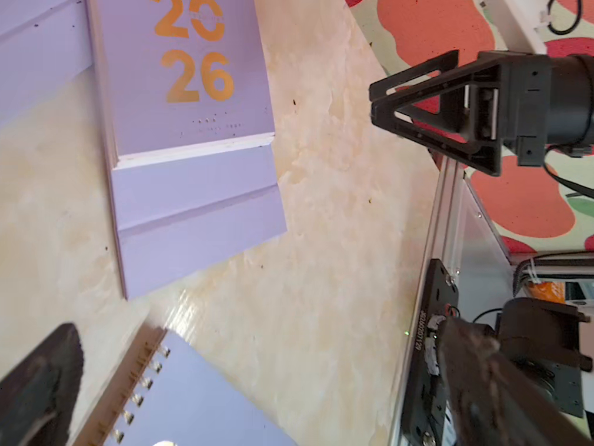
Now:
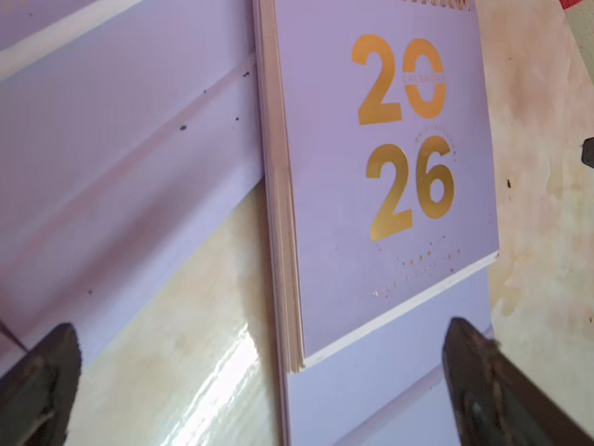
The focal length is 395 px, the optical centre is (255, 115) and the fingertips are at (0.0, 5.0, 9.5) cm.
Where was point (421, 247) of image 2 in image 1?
[207, 115]
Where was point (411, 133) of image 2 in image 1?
[197, 47]
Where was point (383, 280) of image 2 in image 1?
[176, 127]
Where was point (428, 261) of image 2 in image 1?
[213, 124]
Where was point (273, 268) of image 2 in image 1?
[101, 115]
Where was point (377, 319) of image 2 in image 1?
[174, 149]
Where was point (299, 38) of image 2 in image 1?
out of view
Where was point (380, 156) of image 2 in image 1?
[171, 55]
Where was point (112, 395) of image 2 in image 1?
out of view
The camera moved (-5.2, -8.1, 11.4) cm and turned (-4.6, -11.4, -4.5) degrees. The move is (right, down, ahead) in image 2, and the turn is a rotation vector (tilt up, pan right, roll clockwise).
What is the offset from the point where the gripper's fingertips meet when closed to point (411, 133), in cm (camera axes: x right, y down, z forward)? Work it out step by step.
Same point in image 1: (197, 47)
Lens distortion: small
With the camera's turn undone = (197, 47) rotated by (4.6, 11.4, 4.5) degrees = (282, 13)
Shift in x = 282 - 411 = -129 px
Pixels from centre = 282 - 255 = 27 px
Depth = (focal length * move right - pixels from centre * move ahead) / shift = (395 * (-5.2) - 27 * 11.4) / (-129) = (-2054 - 307.8) / (-129) = -2361.8 / (-129) = 18.3 cm
Right of the camera = (x - centre x) * depth / focal length = (411 - 255) * 18.3 / 395 = 7.2 cm
Down from the camera = (y - centre y) * depth / focal length = (133 - 115) * 18.3 / 395 = 0.8 cm
Offset = (right, down, depth) - fingertips = (7.2, 0.8, 18.3) - (0.0, 5.0, 9.5) = (7.2, -4.2, 8.8) cm
Between the fingers? no
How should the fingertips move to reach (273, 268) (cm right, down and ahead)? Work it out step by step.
Same point in image 1: (101, 115)
Lens distortion: small
With the camera's turn undone = (101, 115) rotated by (4.6, 11.4, 4.5) degrees = (187, 76)
Shift in y = 76 - 268 = -192 px
Pixels from centre = 76 - 115 = -39 px
Depth = (focal length * move down - pixels from centre * move ahead) / shift = (395 * (-8.1) - (-39) * 11.4) / (-192) = (-3199.5 - (-444.6)) / (-192) = -2754.9 / (-192) = 14.3 cm
Right of the camera ≈ 0.7 cm
Down from the camera ≈ 5.2 cm
Offset = (right, down, depth) - fingertips = (0.7, 5.2, 14.3) - (0.0, 5.0, 9.5) = (0.7, 0.2, 4.8) cm
Between the fingers? no
